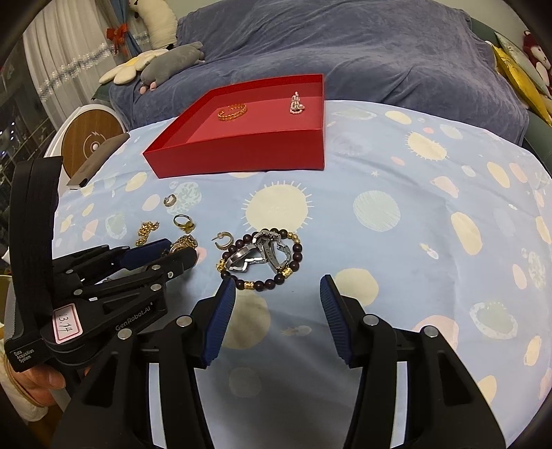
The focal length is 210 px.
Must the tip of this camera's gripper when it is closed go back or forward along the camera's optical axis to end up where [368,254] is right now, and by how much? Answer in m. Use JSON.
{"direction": "forward", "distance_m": 0.030}

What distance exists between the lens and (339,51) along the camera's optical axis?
25.21 inches

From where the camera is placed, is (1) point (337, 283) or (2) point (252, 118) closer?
(1) point (337, 283)

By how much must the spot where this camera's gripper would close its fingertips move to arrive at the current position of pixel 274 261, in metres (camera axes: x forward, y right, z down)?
(0.031, -0.003, -0.008)

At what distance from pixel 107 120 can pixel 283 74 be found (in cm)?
101.0

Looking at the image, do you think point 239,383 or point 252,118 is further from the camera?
point 252,118

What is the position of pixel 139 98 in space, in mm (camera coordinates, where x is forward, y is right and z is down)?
(887, -796, -729)

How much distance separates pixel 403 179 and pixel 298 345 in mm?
194

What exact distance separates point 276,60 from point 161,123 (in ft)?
1.787

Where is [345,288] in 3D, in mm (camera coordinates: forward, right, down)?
(146, 51, 47)

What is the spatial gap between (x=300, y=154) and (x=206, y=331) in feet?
0.610

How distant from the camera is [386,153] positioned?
0.227 m

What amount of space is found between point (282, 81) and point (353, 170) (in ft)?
0.854

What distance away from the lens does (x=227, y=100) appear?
391 mm

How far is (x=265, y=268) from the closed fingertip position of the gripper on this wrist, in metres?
0.041

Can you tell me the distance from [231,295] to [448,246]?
0.597ft

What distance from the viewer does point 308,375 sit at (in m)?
0.112

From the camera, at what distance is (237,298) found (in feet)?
0.508

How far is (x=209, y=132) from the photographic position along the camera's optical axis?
33.7cm

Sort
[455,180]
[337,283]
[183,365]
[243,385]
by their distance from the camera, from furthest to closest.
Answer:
1. [455,180]
2. [337,283]
3. [243,385]
4. [183,365]

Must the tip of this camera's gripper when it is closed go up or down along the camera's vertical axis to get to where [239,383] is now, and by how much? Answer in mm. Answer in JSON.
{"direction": "down", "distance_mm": 73}

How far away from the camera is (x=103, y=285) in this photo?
96 millimetres

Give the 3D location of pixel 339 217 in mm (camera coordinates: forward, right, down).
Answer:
(186, 57, -6)

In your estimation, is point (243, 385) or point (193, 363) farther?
point (243, 385)

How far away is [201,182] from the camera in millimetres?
248

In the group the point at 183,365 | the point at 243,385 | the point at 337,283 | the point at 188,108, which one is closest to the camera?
the point at 183,365

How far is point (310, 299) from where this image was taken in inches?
5.73
